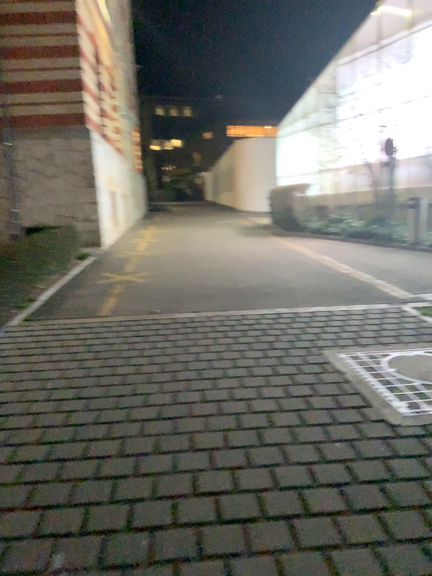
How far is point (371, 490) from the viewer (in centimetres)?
228

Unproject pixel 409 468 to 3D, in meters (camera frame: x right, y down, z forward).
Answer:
(1.00, 0.95, 2.45)

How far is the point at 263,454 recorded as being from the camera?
2.61 m

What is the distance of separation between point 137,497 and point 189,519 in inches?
11.8

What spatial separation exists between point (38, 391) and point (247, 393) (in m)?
1.52

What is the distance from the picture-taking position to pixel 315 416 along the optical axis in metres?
3.03

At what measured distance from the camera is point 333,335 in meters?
4.63

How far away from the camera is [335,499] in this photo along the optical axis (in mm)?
2215

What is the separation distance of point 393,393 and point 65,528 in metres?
2.26

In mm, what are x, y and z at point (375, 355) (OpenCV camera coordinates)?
(1352, 621, 4035)

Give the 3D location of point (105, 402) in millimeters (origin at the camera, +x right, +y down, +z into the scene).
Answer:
(-751, 832, 3293)

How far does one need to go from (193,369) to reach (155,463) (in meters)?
1.37

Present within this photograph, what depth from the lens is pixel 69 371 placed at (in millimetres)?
3859

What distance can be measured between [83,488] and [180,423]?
0.79m

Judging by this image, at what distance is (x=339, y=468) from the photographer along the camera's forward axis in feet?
8.09

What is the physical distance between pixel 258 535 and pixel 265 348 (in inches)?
93.3

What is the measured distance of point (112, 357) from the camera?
4.15 metres

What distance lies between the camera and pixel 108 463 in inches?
100
